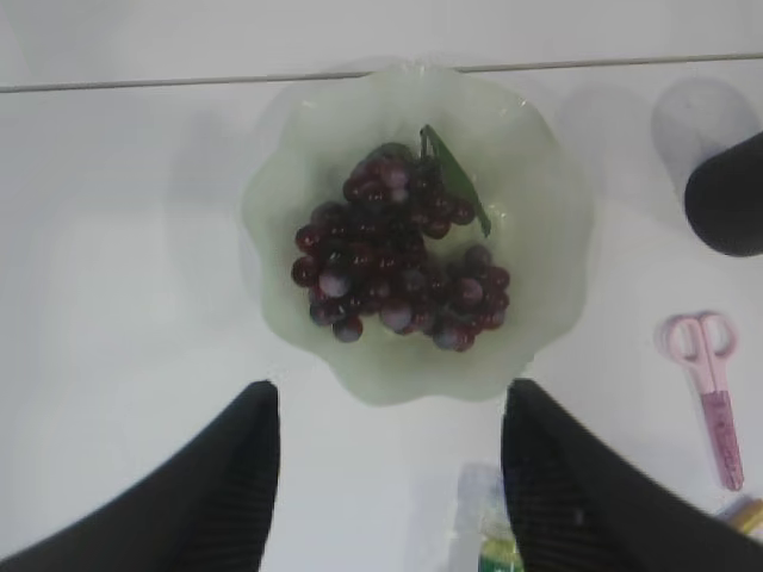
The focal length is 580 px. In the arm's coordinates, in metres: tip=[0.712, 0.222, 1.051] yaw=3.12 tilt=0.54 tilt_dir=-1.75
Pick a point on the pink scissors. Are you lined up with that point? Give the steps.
Pink scissors: pixel (706, 360)
Going straight down, the gripper lands at: (347, 381)
Offset right in the image: about 0.252 m
Offset up in the image: about 0.017 m
Image right, in the arm's axes = (cos(yaw), sin(yaw)) = (cos(3.12), sin(3.12)) = (-1.000, 0.022)
Image up, in the arm's axes = (-sin(yaw), cos(yaw)) = (-0.022, -1.000)
Move = offset right * image right + offset up * image up = 0.252 * (-1.000, 0.022) + 0.017 * (-0.022, -1.000) = (-0.252, -0.011) m
Goal = tip + move = (0.712, 0.222) + (-0.252, -0.011) = (0.460, 0.211) m
Distance to move = sqrt((-0.252)^2 + (-0.011)^2) = 0.252 m
Lined up (within 0.02 m)? 0.252 >= 0.02, so no
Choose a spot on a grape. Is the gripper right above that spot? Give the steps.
Grape: pixel (305, 271)
Going straight down, the gripper lands at: (347, 381)
Offset right in the image: about -0.027 m
Offset up in the image: about 0.063 m
Image right, in the arm's axes = (cos(yaw), sin(yaw)) = (cos(3.12), sin(3.12)) = (-1.000, 0.022)
Image up, in the arm's axes = (-sin(yaw), cos(yaw)) = (-0.022, -1.000)
Move = offset right * image right + offset up * image up = -0.027 * (-1.000, 0.022) + 0.063 * (-0.022, -1.000) = (0.026, -0.064) m
Goal = tip + move = (0.712, 0.222) + (0.026, -0.064) = (0.738, 0.158) m
Distance to move = sqrt(0.026^2 + (-0.064)^2) = 0.069 m
Lined up (within 0.02 m)? 0.069 >= 0.02, so no
